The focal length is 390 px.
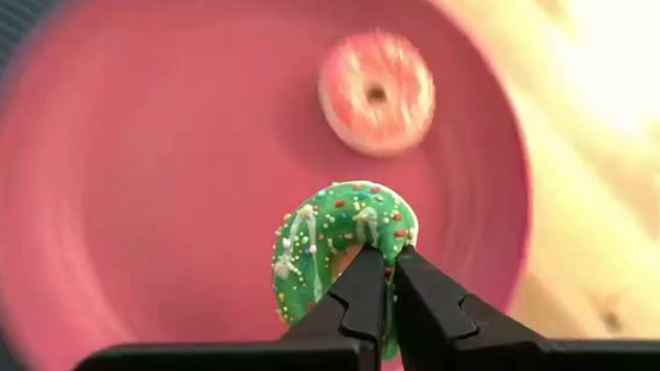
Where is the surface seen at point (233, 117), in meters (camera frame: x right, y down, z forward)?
(-0.039, -0.028, 0.161)

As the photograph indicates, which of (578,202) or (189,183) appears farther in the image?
(578,202)

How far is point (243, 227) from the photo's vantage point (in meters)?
0.152

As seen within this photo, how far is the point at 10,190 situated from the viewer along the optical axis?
13.9 centimetres

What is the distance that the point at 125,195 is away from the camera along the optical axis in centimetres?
15.0

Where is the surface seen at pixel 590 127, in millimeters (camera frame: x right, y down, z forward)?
(130, -29, 183)

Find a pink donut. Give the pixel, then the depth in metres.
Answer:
(375, 92), 0.152 metres

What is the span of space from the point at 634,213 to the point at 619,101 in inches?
2.28

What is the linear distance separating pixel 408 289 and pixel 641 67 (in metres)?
0.206

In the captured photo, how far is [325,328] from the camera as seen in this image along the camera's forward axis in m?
0.061

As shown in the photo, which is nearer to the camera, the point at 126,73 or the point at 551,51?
the point at 126,73

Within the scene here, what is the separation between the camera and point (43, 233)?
5.49 inches

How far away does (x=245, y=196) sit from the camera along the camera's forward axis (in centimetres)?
15.5

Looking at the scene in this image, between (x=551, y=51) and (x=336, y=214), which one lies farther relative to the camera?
(x=551, y=51)

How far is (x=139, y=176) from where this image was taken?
152 millimetres

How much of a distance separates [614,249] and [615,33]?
11.6 centimetres

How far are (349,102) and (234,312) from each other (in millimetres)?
90

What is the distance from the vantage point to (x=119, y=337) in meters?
0.137

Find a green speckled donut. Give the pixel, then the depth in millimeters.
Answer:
(336, 236), 108 millimeters
